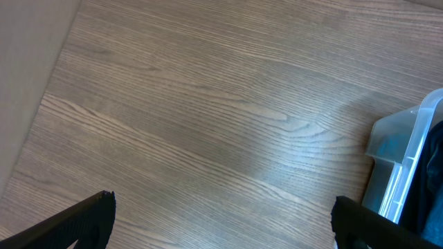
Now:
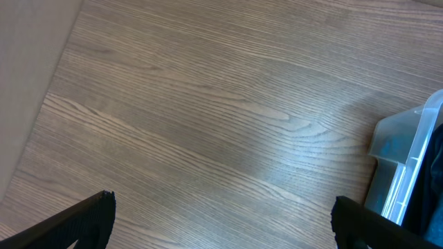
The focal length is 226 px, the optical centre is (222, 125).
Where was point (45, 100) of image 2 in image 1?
[42, 101]
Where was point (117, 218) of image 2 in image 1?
[116, 218]
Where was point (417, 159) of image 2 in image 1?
[413, 158]
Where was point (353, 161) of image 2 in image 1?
[350, 161]
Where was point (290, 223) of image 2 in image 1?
[288, 222]
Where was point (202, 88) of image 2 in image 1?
[200, 88]
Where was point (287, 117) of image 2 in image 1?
[285, 118]
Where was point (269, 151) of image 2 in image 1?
[267, 151]
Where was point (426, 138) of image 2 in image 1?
[422, 138]
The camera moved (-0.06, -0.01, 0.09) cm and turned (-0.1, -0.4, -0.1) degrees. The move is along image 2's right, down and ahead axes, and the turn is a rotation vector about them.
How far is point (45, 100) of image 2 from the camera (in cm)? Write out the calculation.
Match in image 1: (42, 101)
Lens distortion: small
Corrected for the turn = (42, 101) rotated by (0.1, 0.4, 0.1) degrees = (45, 100)
Shift in x = 45 - 45 = 0 px, too small to triangulate
Estimated depth ≈ 46.9 cm
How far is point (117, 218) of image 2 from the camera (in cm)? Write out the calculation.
Match in image 1: (116, 218)
Lens distortion: small
Corrected for the turn = (116, 218) rotated by (0.1, 0.4, 0.1) degrees = (118, 217)
Shift in x = 118 - 117 = 1 px, too small to triangulate
Estimated depth ≈ 42.4 cm
